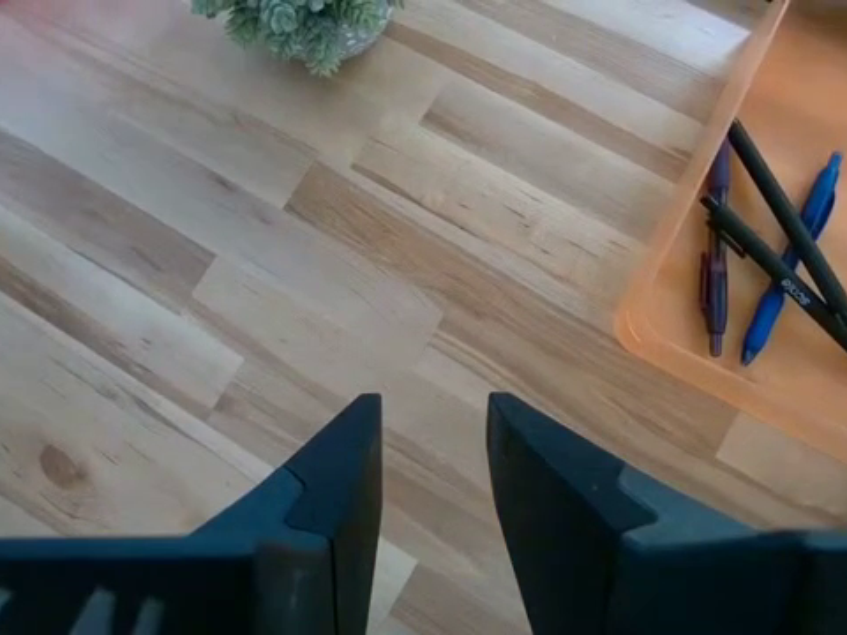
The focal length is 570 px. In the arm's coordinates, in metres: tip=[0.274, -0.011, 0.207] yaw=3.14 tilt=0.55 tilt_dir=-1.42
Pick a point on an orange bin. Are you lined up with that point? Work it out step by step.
Orange bin: pixel (800, 397)
Going straight down, the gripper lands at: (443, 423)
Error right in the picture: about 0.200 m
Error up in the picture: about 0.013 m
Picture right, in the arm's axes = (cos(yaw), sin(yaw)) = (cos(3.14), sin(3.14)) = (-1.000, 0.002)
Picture up, in the arm's axes = (-sin(yaw), cos(yaw)) = (-0.002, -1.000)
Move = error right * picture right + error up * picture up = 0.200 * (-1.000, 0.002) + 0.013 * (-0.002, -1.000) = (-0.200, -0.013) m
Goal = tip + move = (0.274, -0.011) + (-0.200, -0.013) = (0.074, -0.024) m
Distance to move = sqrt((-0.200)^2 + (-0.013)^2) = 0.200 m
Lined up (within 0.02 m)? 0.200 >= 0.02, so no
